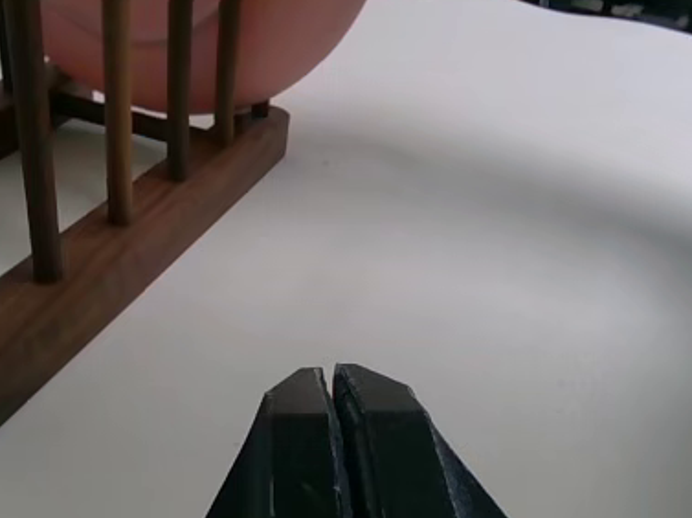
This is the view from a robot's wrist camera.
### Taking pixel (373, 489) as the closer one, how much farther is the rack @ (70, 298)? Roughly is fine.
13 centimetres farther.

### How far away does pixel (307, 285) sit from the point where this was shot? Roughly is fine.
Roughly 25 centimetres.

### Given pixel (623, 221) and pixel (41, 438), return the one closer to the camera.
Pixel (41, 438) is closer to the camera.

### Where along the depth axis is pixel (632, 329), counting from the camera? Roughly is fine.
Its depth is about 25 centimetres.

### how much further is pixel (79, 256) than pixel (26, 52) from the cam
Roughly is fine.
5 centimetres farther.

